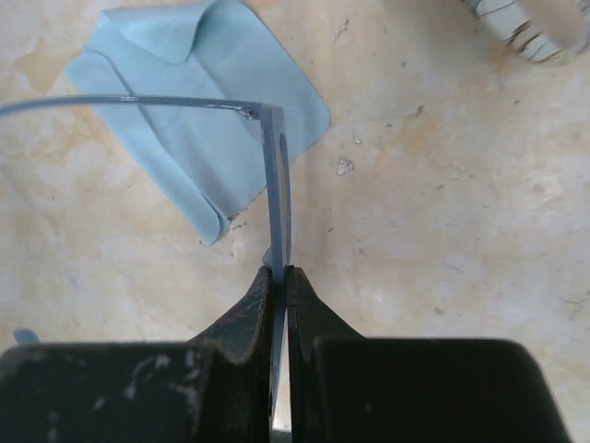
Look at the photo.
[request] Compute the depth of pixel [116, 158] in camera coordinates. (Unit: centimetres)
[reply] roughly 22.2 cm
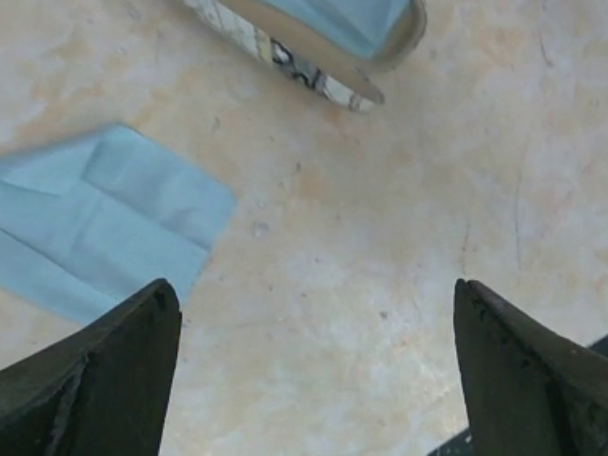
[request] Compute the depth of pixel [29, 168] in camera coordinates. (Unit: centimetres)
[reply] roughly 32.9 cm
